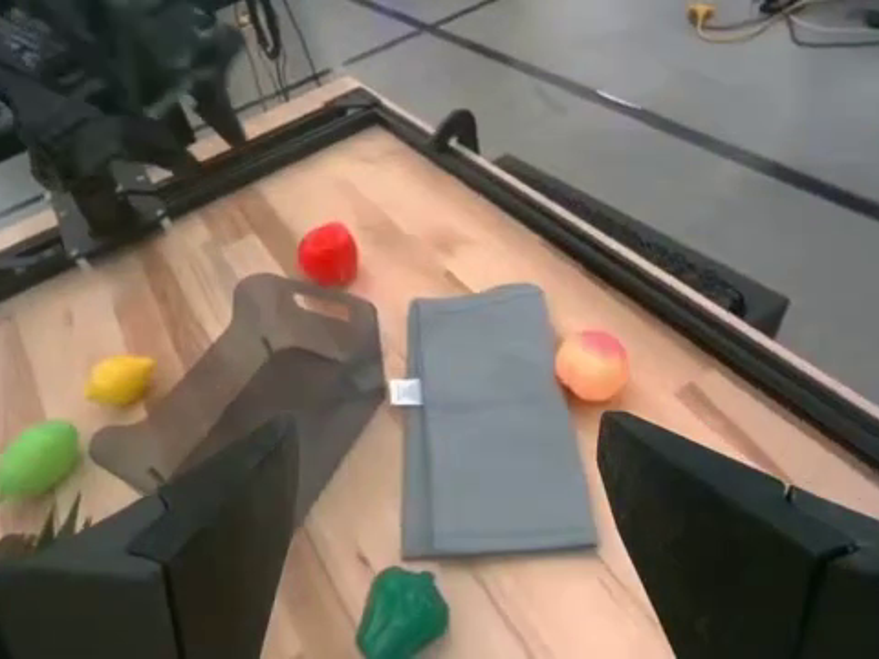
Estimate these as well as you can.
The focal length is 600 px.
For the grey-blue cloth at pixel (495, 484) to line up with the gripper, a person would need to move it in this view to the left.
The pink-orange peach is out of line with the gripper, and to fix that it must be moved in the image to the left.
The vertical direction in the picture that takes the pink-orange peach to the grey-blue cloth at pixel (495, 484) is down.
